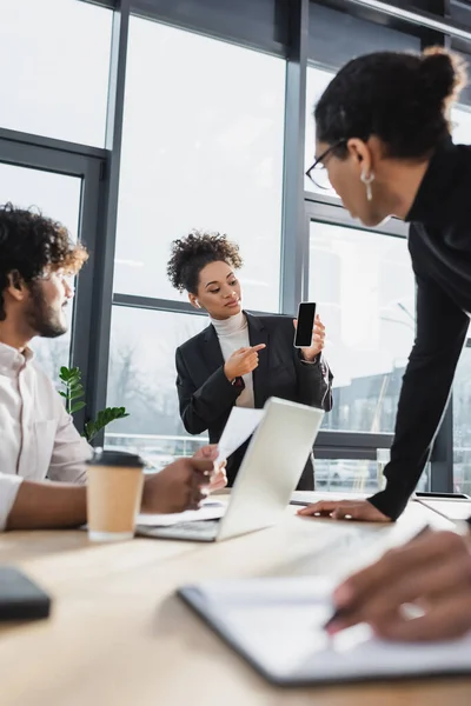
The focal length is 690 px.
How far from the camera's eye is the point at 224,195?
3.59 metres

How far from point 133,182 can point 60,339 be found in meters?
0.85

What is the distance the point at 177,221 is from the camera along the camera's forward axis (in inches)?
135

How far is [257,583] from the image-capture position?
0.62 meters

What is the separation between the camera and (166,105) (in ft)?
11.5

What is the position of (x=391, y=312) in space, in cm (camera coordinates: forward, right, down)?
(397, 89, -23)

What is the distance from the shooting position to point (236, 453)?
7.23 ft

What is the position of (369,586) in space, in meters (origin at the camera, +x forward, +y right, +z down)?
(0.49, 0.09, 0.17)

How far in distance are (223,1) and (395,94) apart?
9.38 ft

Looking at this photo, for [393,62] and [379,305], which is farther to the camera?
[379,305]

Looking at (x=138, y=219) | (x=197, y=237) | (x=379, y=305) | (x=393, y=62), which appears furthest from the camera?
(x=379, y=305)

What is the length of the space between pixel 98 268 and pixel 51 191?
430 mm

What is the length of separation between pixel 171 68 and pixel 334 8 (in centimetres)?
120

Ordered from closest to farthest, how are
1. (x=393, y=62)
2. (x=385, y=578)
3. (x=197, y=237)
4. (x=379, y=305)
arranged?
(x=385, y=578) → (x=393, y=62) → (x=197, y=237) → (x=379, y=305)

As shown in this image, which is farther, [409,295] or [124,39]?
[409,295]

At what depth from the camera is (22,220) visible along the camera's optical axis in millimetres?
1783

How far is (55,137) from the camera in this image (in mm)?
3230

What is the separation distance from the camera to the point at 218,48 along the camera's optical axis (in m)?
3.75

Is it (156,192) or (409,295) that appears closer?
(156,192)

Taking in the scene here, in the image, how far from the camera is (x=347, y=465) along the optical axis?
3.70m

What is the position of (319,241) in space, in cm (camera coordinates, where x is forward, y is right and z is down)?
(383, 46, -61)

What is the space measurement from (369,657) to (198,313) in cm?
301

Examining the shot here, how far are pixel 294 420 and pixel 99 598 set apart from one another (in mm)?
487
